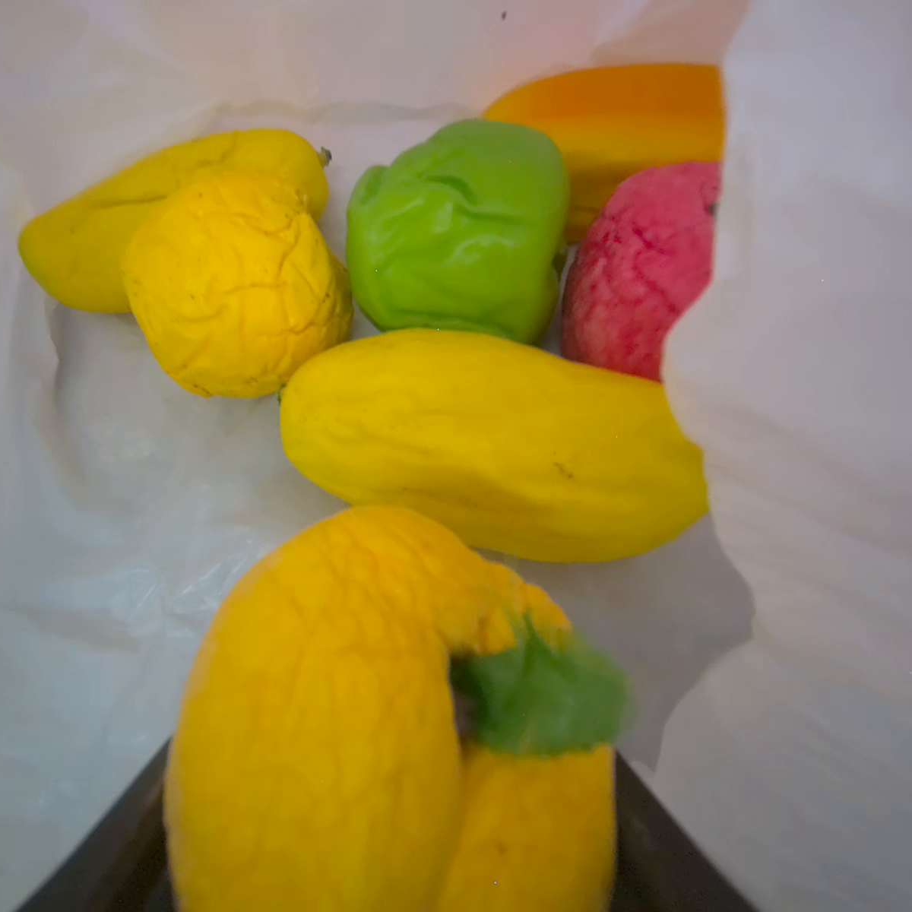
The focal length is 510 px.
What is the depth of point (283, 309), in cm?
15.3
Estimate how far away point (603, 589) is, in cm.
15.1
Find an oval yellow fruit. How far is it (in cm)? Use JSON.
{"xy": [230, 267], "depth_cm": 14.8}
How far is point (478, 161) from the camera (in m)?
0.144
